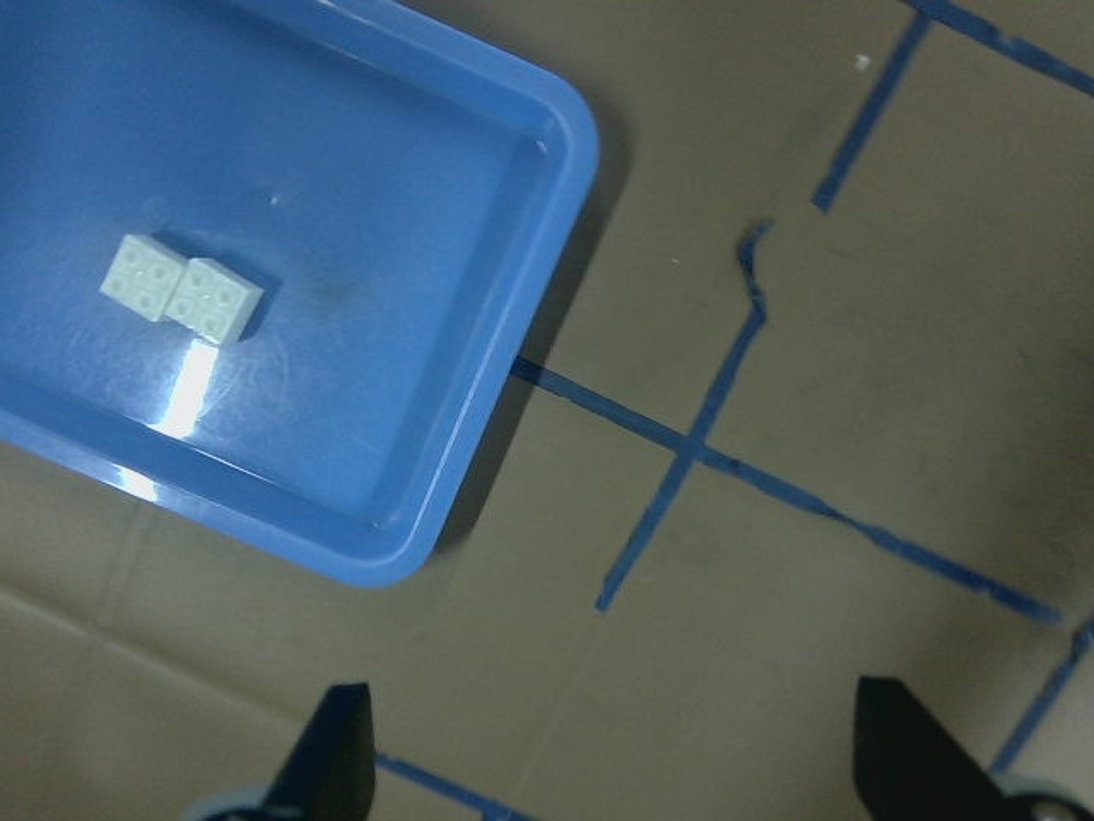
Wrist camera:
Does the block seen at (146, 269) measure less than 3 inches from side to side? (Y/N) Y
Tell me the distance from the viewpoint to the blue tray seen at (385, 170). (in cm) 39.2 centimeters
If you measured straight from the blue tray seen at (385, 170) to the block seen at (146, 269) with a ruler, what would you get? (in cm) 12.7 centimeters
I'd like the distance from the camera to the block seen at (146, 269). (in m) 0.387 meters
